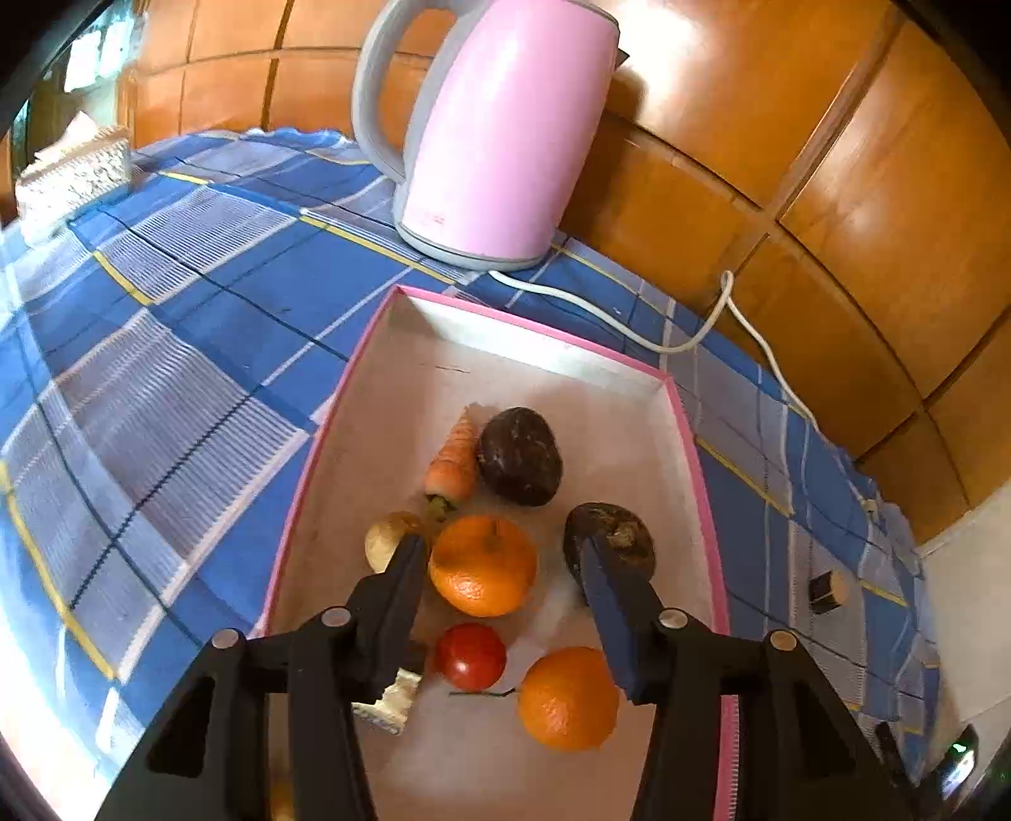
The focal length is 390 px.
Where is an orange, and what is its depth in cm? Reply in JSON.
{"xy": [482, 566], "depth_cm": 12.5}
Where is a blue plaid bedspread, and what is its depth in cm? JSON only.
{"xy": [181, 335], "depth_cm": 16.5}
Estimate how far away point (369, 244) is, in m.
0.264
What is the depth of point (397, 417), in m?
0.181
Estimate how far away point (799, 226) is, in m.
0.280
